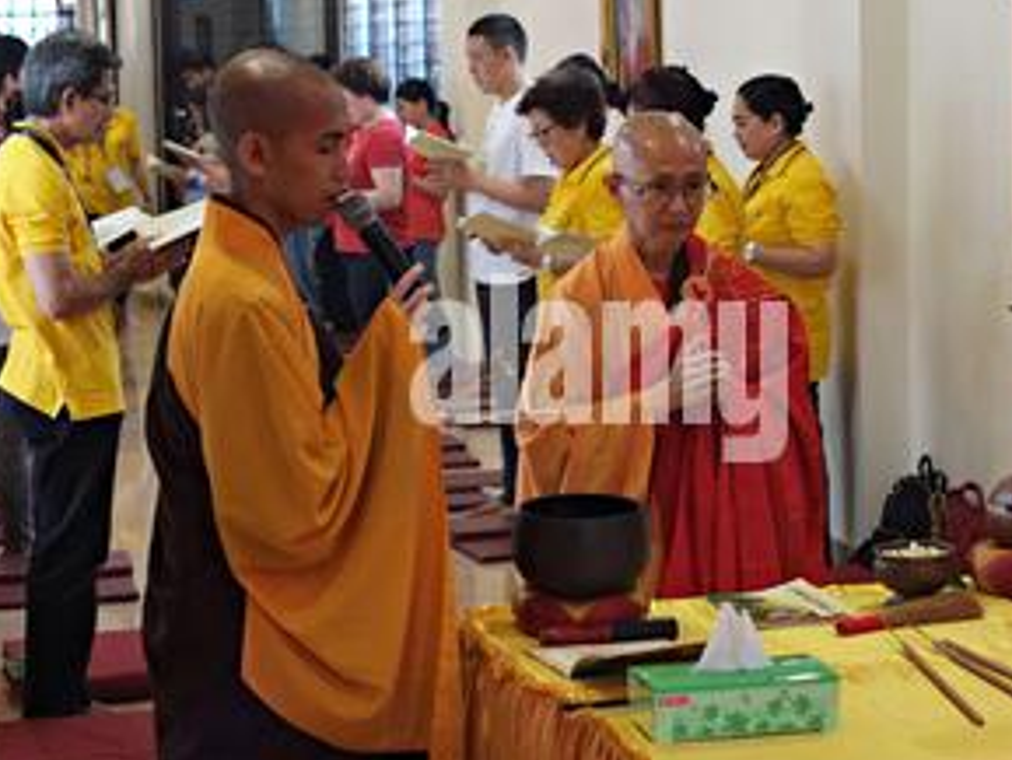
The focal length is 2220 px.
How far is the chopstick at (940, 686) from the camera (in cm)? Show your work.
Endpoints: (895, 635), (983, 726)
Real size ≈ 14.8 cm
Apparent size = sqrt((983 - 895)^2 + (726 - 635)^2) = 127 px
Depth = focal length * real size / apparent size = 2220 * 14.8 / 127 = 258.7 cm
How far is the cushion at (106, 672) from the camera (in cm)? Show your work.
Endpoints: (1, 664), (146, 665)
Real size ≈ 35.6 cm
Apparent size = sqrt((146 - 1)^2 + (665 - 664)^2) = 145 px
Depth = focal length * real size / apparent size = 2220 * 35.6 / 145 = 545.0 cm
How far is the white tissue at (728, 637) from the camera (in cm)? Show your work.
Endpoints: (698, 659), (770, 659)
Real size ≈ 8.1 cm
Apparent size = 770 - 698 = 72 px
Depth = focal length * real size / apparent size = 2220 * 8.1 / 72 = 249.8 cm
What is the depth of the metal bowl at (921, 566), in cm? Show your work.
Endpoints: (874, 569), (958, 569)
Real size ≈ 11.4 cm
Apparent size = 958 - 874 = 84 px
Depth = focal length * real size / apparent size = 2220 * 11.4 / 84 = 301.3 cm
